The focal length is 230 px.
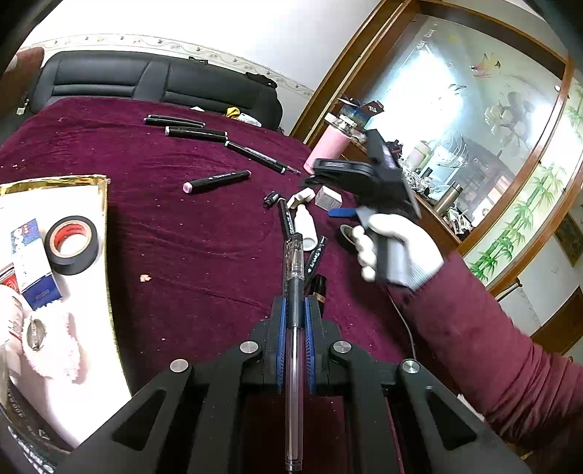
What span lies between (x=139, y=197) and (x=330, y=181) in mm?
247

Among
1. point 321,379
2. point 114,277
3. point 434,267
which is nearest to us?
point 321,379

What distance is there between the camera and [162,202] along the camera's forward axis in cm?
24.4

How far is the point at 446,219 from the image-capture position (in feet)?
2.968

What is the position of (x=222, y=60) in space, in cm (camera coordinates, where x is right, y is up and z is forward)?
(-47.5, 123.6, 116.9)

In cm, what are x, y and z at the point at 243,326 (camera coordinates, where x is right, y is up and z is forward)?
(-4.4, -8.0, 18.9)

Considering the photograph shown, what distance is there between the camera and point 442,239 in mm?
872

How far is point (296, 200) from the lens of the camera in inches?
14.63

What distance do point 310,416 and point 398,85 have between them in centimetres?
164.5

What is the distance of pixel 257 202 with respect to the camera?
35.2 centimetres

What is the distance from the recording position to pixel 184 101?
107.4 centimetres

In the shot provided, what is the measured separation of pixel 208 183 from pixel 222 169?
8.2 cm

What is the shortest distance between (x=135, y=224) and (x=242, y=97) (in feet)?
4.660

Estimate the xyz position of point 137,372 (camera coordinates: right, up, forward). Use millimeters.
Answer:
(-110, -95, 111)

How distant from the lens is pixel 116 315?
13.0 centimetres

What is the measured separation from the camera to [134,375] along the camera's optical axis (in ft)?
0.354

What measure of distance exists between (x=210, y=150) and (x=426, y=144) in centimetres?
115.5

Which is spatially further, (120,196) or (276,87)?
(276,87)

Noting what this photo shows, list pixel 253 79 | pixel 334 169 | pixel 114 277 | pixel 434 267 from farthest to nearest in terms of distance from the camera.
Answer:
pixel 253 79, pixel 334 169, pixel 434 267, pixel 114 277

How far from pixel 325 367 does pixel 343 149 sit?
553 millimetres

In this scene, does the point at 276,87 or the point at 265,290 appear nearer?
the point at 265,290

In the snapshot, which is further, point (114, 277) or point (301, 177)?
point (301, 177)

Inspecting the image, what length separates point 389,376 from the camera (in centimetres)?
6.0
